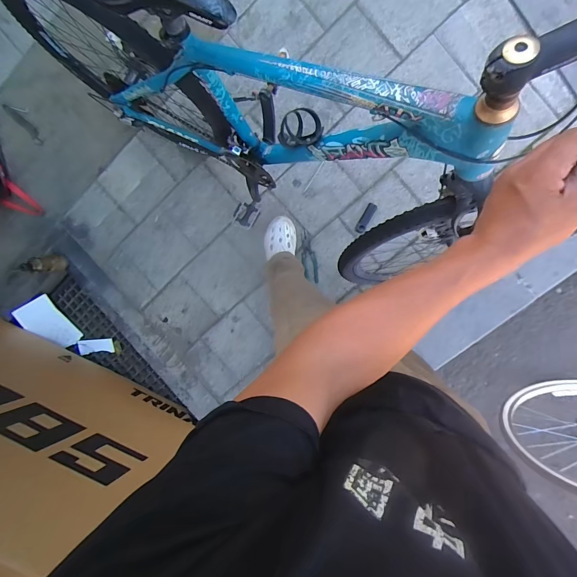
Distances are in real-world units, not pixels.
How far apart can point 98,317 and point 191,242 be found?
42.8cm

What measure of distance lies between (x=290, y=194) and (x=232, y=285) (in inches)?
15.07

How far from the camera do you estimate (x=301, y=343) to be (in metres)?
0.31

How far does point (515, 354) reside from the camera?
51.59 inches

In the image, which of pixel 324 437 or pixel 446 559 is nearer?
pixel 446 559

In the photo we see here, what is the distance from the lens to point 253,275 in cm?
121.4

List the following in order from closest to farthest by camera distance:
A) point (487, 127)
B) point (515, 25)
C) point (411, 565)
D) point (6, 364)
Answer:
point (411, 565)
point (487, 127)
point (6, 364)
point (515, 25)

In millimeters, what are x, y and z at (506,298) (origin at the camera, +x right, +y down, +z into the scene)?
(724, 33, 1136)

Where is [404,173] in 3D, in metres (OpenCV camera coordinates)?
(0.386, -0.383, 1.140)

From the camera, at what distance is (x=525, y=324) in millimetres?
1286

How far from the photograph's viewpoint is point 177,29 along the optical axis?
2.037ft

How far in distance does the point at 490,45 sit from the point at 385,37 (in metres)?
0.33

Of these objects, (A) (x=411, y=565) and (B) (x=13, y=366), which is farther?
(B) (x=13, y=366)

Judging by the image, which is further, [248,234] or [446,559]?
[248,234]

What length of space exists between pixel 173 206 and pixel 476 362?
4.227 ft

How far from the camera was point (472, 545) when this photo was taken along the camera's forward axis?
0.20 m

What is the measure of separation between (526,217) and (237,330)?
40.56 inches

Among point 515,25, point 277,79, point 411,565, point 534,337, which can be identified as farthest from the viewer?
point 534,337

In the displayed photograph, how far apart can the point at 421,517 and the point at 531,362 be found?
55.85 inches

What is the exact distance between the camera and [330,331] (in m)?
0.32

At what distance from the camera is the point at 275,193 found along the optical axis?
1190mm

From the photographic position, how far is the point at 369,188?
1162mm

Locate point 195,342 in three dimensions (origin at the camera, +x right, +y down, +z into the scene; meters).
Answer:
(-0.342, 0.198, 1.247)
